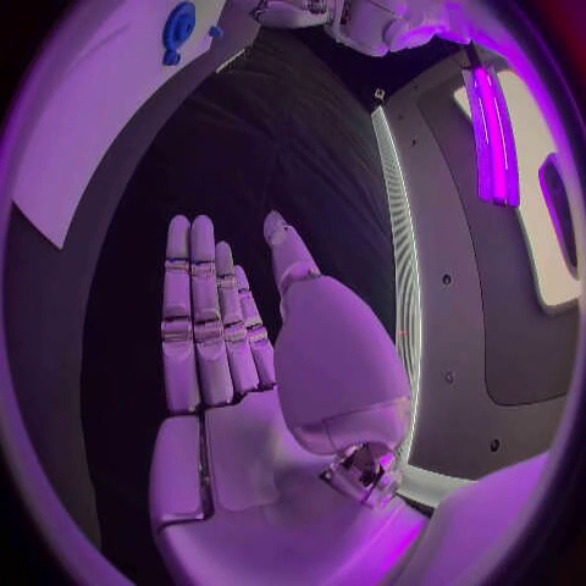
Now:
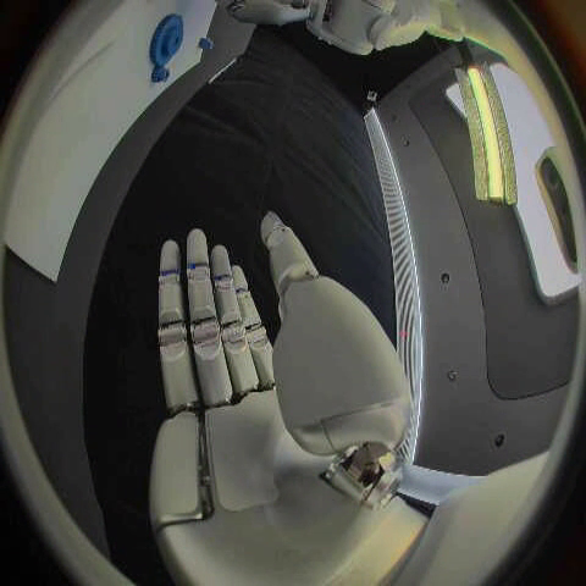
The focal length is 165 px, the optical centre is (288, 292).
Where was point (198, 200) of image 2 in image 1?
[203, 189]
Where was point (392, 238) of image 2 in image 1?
[395, 236]
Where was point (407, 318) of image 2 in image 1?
[407, 317]
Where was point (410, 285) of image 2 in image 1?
[411, 284]
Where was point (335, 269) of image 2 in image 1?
[336, 267]
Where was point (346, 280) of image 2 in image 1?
[347, 275]
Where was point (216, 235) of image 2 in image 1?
[221, 224]
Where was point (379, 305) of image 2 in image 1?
[379, 305]
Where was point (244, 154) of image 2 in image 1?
[250, 145]
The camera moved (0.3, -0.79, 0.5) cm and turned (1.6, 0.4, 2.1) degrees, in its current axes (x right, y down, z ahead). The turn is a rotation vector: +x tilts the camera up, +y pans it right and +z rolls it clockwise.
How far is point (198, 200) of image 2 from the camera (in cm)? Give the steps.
In image 1: (203, 189)
Lens distortion: too large to triangulate
Depth by eye ≈ 50.2 cm
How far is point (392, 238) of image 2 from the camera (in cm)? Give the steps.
In image 1: (395, 236)
Lens distortion: too large to triangulate
Depth by eye ≈ 128.3 cm
